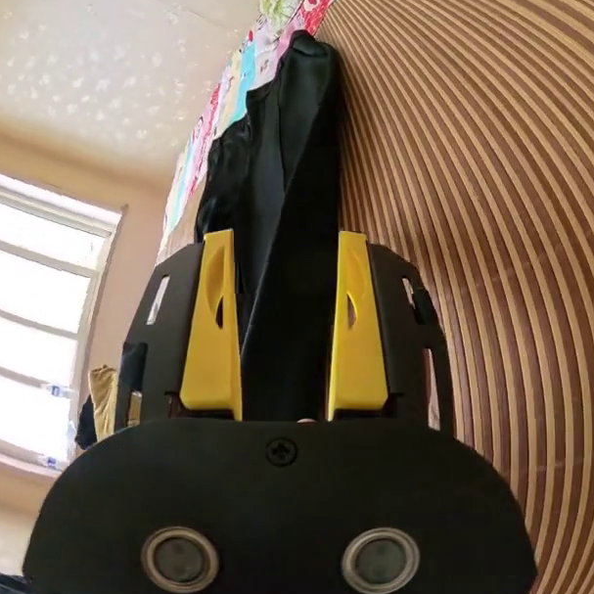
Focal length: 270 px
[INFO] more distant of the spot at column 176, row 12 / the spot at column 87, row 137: the spot at column 87, row 137
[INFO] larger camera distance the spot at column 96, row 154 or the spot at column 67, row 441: the spot at column 96, row 154
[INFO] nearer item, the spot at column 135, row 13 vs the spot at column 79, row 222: the spot at column 135, row 13
